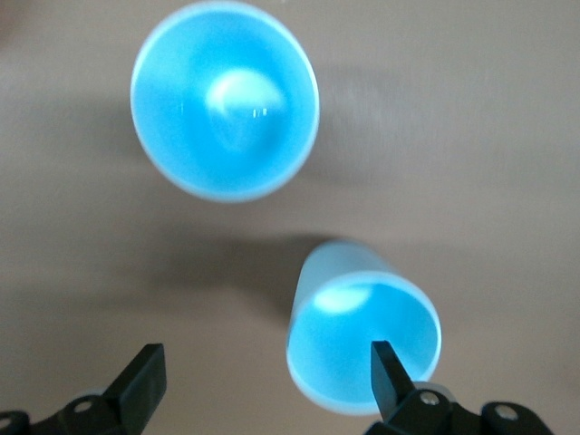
In the wrist-mounted camera's frame, is an up or a down shift needed to point at the light-blue cup near (227, 104)? -> up
For alignment with the light-blue cup near (227, 104), is a rightward move of the end effector required? -> no
Along the approach direction, how far is the light-blue cup near (227, 104) past the fingertips (centimeters)? No need to be exact. Digits only. -> 8
